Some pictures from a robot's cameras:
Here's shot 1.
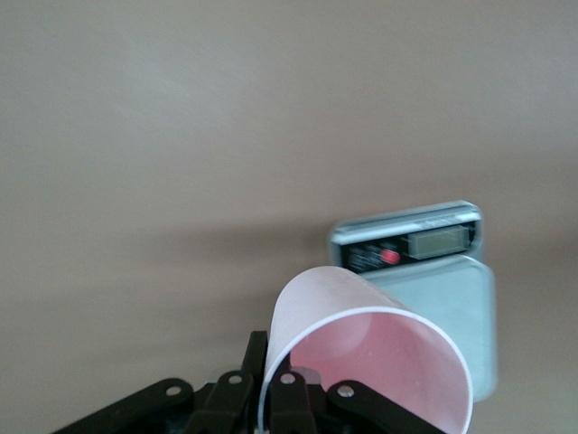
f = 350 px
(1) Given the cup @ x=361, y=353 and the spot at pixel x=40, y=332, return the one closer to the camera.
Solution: cup @ x=361, y=353
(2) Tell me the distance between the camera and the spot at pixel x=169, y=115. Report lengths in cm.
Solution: 28.0
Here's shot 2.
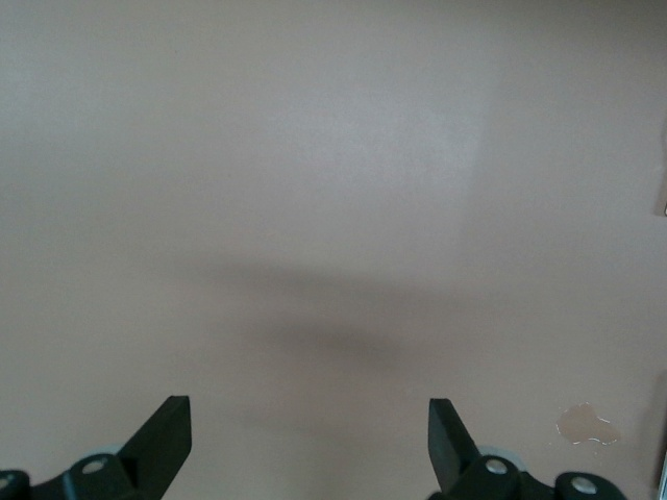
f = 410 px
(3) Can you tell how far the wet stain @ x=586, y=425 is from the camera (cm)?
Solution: 56.0
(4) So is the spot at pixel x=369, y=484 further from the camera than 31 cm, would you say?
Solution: Yes
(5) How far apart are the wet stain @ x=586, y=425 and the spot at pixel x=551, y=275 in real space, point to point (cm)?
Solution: 22.3
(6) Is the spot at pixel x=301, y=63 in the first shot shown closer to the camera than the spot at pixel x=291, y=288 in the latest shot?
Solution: Yes
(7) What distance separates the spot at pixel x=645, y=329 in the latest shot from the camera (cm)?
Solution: 53.7
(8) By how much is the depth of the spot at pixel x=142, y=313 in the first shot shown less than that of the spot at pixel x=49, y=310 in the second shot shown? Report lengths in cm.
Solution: 26.9
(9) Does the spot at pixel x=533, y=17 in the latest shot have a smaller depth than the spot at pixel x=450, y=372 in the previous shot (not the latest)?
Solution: No
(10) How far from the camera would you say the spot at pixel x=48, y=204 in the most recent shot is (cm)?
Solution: 55.0
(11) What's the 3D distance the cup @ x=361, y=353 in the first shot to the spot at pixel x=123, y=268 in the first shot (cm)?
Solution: 20.7
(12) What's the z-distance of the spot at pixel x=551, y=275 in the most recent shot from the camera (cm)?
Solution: 53.2
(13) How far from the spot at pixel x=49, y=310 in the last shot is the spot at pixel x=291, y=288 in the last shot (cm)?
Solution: 35.1
